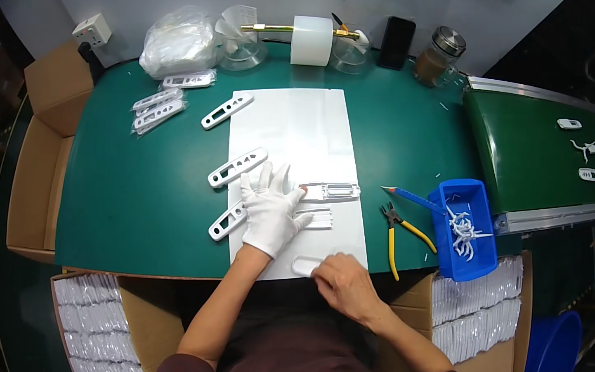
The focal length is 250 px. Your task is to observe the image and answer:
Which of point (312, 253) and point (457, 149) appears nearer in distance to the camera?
point (312, 253)

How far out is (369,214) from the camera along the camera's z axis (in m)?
0.473

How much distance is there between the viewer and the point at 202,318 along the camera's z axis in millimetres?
332

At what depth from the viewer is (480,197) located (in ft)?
1.517

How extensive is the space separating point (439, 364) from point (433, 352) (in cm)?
2.8

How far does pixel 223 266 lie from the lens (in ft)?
1.408

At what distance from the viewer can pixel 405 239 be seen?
0.460 meters

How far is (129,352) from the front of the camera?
39.6 centimetres

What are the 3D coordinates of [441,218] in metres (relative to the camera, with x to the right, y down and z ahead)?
(0.280, 0.059, 0.434)

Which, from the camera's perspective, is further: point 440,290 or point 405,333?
point 440,290

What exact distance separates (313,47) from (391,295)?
0.589 meters

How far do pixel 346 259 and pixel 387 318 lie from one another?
117mm

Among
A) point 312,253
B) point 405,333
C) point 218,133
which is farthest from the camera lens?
point 218,133

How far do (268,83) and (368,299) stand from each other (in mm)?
488

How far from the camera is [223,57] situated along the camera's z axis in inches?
22.21

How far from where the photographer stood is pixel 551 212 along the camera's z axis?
0.354m

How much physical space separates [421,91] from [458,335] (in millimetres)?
646

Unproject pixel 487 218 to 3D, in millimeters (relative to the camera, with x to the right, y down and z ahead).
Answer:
(410, 61, 433)

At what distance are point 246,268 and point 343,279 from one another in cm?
14.4

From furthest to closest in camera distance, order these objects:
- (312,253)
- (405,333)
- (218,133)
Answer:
1. (218,133)
2. (312,253)
3. (405,333)

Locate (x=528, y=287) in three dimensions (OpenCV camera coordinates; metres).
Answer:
(0.695, 0.286, 0.479)

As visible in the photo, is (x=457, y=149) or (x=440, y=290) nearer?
(x=440, y=290)

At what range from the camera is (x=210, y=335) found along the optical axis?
31.7 centimetres
